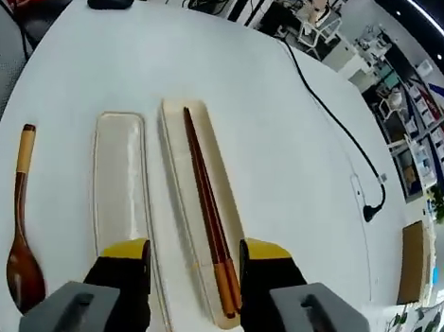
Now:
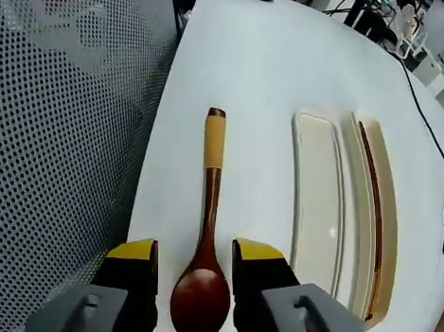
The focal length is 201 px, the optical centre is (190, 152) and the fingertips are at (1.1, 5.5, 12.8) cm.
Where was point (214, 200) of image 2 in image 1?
[19, 197]
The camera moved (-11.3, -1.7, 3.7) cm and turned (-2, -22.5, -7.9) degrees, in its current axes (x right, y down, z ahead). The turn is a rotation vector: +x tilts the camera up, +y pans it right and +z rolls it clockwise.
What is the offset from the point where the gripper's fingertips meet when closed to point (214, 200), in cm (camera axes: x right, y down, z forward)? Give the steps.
In image 1: (19, 197)
Lens distortion: too large to triangulate
Depth by eye ≈ 14.0 cm
Right of the camera = (x - centre x) × depth / focal length = (214 - 190) × 14.0 / 201 = 1.7 cm
Down from the camera = (y - centre y) × depth / focal length = (200 - 152) × 14.0 / 201 = 3.3 cm
From the fingertips = (right, down, depth) - fingertips = (1.7, 3.3, 14.0) - (1.1, 5.5, 12.8) = (0.6, -2.2, 1.2) cm
Between the fingers? no
